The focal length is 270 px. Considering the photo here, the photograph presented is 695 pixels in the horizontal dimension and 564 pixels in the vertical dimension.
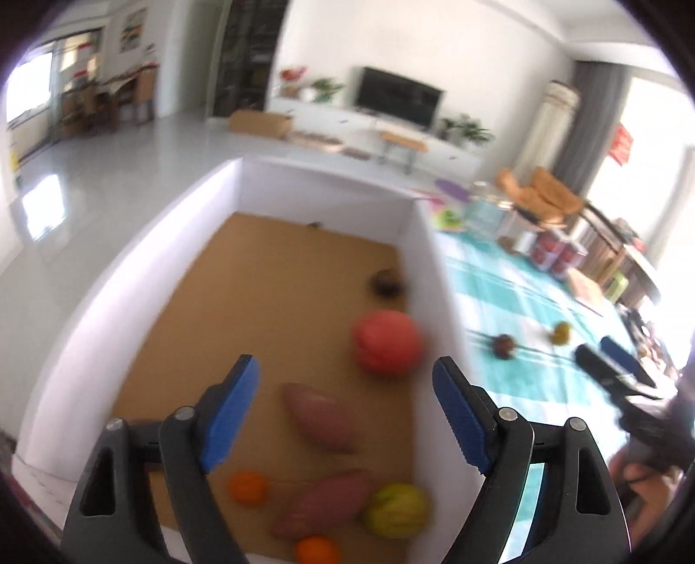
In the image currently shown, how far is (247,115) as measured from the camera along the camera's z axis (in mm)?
2191

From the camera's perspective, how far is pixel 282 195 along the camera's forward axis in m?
0.399

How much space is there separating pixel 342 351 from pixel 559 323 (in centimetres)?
41.5

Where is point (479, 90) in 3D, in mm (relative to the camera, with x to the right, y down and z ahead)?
(1421, -2071, 1975)

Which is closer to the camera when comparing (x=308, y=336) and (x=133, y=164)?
(x=308, y=336)

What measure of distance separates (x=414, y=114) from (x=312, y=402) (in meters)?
2.951

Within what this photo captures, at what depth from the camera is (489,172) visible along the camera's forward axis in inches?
98.98

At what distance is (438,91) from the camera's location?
2094mm

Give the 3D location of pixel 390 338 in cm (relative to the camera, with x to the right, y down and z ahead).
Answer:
(4.2, 4.7, 24.0)

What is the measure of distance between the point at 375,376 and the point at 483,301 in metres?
0.259

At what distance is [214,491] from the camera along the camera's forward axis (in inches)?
5.75

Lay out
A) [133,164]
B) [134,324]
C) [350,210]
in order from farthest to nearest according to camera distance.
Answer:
[133,164] → [350,210] → [134,324]

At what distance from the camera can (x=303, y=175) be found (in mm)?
377

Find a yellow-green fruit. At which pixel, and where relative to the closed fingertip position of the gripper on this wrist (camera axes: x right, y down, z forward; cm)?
(398,510), offset (3.8, 12.3, 0.7)

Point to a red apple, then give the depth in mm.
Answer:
(387, 343), 239 mm

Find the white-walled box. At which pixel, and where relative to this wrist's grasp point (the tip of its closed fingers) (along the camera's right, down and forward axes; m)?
(428, 269), offset (0.097, -0.055, 0.167)

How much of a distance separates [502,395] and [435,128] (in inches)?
113.76

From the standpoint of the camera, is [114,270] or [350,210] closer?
[114,270]

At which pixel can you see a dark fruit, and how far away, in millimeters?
(504, 346), 324 millimeters

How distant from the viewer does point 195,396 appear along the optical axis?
19.8cm

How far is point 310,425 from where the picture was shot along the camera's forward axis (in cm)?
18.3
